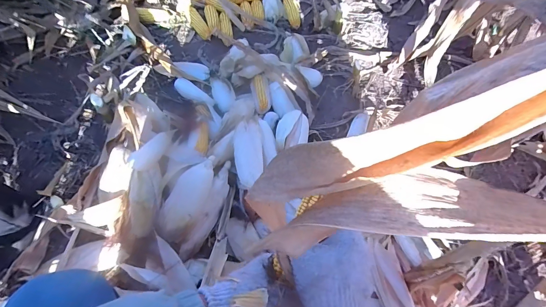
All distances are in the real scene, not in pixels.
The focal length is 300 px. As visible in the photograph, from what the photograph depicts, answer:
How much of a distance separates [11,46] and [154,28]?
1.697 feet

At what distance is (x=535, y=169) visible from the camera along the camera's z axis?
0.92 metres

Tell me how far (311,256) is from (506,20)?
109.5 centimetres

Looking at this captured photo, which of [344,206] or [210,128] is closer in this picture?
[344,206]

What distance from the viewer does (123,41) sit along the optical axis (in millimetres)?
1052

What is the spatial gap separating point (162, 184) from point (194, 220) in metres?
0.13

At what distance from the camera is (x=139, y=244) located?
2.333 feet

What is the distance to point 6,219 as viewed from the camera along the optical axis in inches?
27.20

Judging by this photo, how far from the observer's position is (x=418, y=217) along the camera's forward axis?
163mm

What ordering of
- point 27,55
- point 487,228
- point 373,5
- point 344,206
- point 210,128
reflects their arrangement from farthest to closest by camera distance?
1. point 373,5
2. point 27,55
3. point 210,128
4. point 344,206
5. point 487,228

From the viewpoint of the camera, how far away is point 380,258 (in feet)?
2.11

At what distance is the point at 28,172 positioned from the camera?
876 mm

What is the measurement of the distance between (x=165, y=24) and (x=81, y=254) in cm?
92.7

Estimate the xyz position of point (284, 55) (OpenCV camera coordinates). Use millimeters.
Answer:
(45, -388, 1168)

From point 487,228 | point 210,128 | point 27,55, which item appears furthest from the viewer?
point 27,55

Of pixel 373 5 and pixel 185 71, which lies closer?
pixel 185 71

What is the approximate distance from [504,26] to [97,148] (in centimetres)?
135.2

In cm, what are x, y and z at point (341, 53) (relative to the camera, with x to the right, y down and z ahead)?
(26.9, -39.6, 117.2)

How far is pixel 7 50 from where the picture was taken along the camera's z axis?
1.11 metres

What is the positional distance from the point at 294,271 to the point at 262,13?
3.965 ft

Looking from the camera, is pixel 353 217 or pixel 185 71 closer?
pixel 353 217

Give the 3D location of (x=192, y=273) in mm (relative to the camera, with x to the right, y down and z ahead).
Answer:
(-188, 279, 692)

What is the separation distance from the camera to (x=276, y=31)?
1.22m
